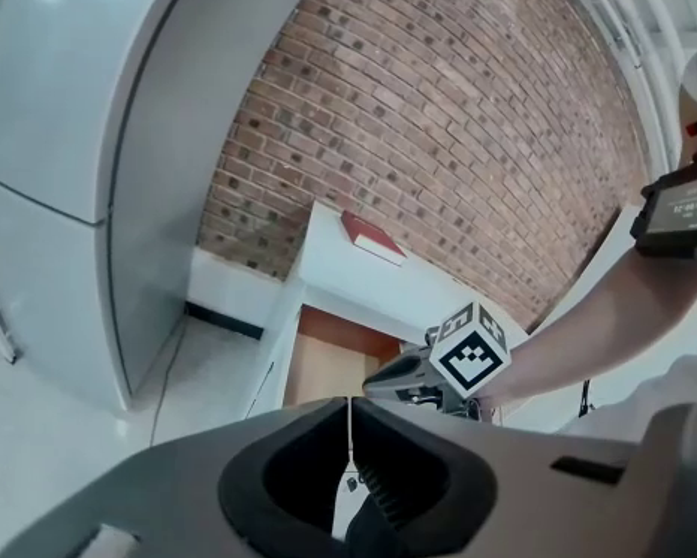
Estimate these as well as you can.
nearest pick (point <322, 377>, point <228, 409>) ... point <322, 377>
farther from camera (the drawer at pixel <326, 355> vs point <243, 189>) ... point <243, 189>
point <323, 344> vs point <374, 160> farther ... point <374, 160>
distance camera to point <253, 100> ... 25.2 in
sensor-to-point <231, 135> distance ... 27.0 in
